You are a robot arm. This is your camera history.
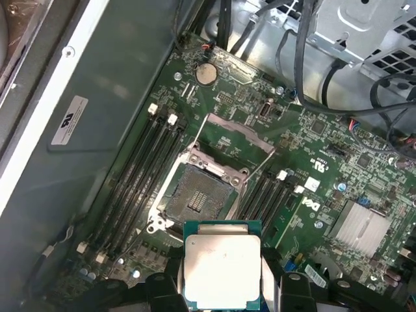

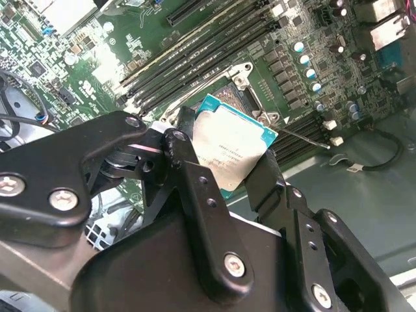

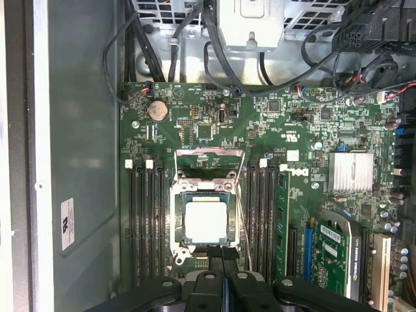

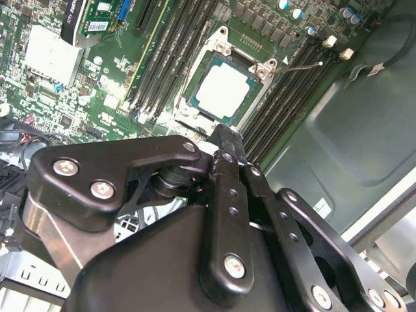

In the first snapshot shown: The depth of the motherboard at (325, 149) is 26.0 cm.
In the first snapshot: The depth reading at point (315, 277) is 21.7 cm.
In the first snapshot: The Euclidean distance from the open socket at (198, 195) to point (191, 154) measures 4.2 cm.
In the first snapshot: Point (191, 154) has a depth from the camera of 25.0 cm.
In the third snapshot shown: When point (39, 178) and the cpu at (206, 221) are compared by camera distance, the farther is the cpu at (206, 221).
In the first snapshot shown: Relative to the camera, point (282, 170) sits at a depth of 24.1 cm.
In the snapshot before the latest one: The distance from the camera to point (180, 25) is 26.8 cm.
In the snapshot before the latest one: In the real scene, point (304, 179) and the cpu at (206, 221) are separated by 11.9 cm, point to point.
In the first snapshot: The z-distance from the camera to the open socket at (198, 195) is 25.7 cm.
